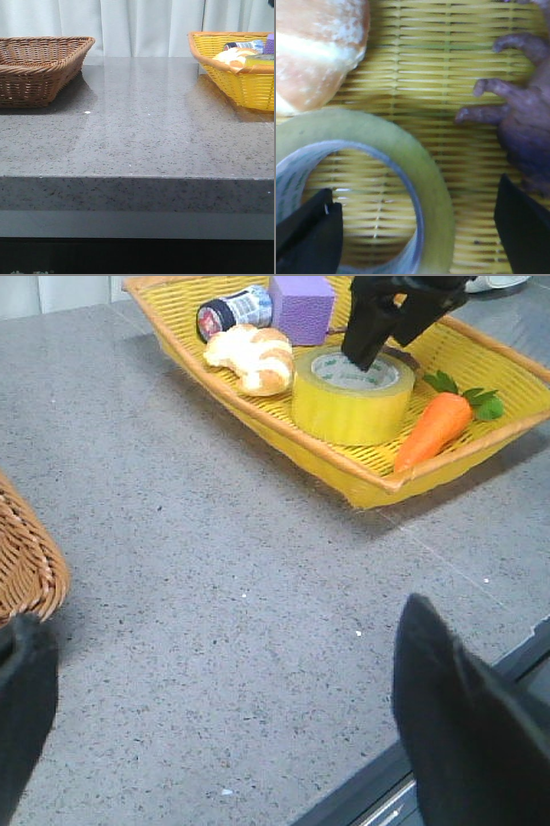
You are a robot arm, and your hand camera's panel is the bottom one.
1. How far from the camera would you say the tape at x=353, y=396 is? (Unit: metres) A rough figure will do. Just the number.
0.51
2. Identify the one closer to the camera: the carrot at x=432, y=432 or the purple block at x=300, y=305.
carrot
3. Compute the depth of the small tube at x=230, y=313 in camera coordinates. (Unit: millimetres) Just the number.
644
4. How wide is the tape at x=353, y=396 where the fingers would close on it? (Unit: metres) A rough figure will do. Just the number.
0.10
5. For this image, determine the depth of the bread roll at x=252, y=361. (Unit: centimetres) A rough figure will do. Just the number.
58
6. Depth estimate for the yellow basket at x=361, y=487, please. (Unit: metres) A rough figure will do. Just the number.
0.45
